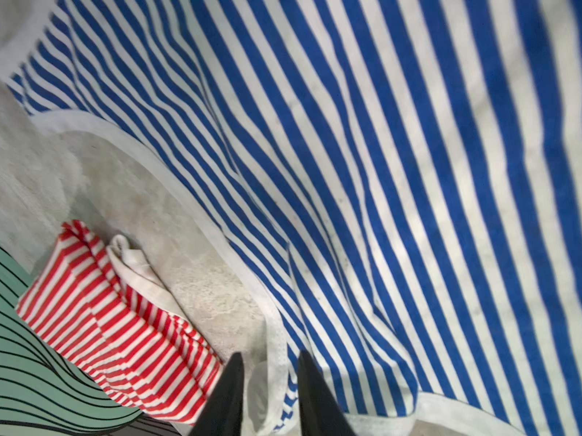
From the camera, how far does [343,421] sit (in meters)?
0.062

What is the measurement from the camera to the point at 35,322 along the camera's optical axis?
23.8cm

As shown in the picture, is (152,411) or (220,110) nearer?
(220,110)

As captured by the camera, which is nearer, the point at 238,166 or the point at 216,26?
the point at 216,26

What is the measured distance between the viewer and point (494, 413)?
13.5 cm

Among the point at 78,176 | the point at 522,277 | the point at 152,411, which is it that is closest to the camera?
the point at 522,277

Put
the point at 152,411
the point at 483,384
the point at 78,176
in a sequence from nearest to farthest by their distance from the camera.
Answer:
the point at 483,384
the point at 78,176
the point at 152,411

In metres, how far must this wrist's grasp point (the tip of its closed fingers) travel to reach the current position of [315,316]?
0.059

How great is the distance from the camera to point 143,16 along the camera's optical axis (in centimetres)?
10.7

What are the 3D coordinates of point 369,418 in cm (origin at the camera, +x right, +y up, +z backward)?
(4.9, -11.8, -15.6)

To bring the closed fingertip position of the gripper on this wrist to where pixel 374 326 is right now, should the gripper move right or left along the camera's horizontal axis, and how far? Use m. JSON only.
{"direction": "right", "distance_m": 0.054}

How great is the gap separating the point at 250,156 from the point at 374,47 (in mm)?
63

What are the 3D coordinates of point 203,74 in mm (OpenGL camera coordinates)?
(-41, 61, -110)

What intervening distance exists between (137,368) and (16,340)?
25.0 centimetres

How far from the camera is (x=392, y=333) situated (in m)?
0.134

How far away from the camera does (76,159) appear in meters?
0.161

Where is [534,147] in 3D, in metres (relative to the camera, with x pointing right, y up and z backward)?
(0.078, 0.021, -0.086)

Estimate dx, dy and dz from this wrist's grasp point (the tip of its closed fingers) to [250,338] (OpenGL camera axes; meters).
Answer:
(-0.022, -0.031, -0.086)

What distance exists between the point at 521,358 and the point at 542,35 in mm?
120

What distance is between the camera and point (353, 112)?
9.8 cm

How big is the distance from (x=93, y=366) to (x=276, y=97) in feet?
1.090

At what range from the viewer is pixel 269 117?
109 millimetres

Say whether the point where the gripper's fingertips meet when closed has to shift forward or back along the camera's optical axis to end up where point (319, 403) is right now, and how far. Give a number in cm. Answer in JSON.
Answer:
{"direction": "back", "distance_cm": 2.5}

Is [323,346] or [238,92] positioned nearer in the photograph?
[238,92]

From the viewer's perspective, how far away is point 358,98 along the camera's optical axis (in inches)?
3.76

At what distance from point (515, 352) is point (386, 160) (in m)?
0.102

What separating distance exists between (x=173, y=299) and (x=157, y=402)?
76 millimetres
